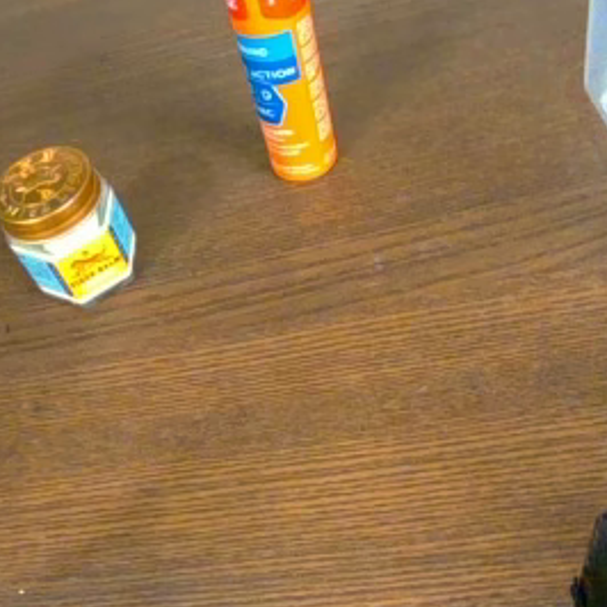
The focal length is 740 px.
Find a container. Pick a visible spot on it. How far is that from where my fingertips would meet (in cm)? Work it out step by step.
Where the fingertips would meet: pixel (224, 558), depth ≈ 9.5 cm
Container: pixel (306, 135), depth ≈ 29.0 cm
Ahead = object depth − fingertip depth = 29.0 − 9.5 = 19.5 cm
Right of the fingertips ≈ 3.0 cm
Down from the fingertips ≈ -9.7 cm
Distance = √(ahead² + right² + down²) = √(19.5² + 3.0² + (-9.7)²) = 22.0 cm
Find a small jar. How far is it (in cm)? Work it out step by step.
Position in the image: (58, 206)
Edges: (26, 155), (103, 293)
Size in pixels = √((103 − 26)² + (293 − 155)²) = 158 px
Real size ≈ 5.9 cm
Depth = focal length × real size ÷ size in pixels = 740 × 5.9 ÷ 158 = 27.6 cm
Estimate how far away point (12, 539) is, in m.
0.239
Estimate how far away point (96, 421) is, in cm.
25.9
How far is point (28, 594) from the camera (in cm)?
22.6
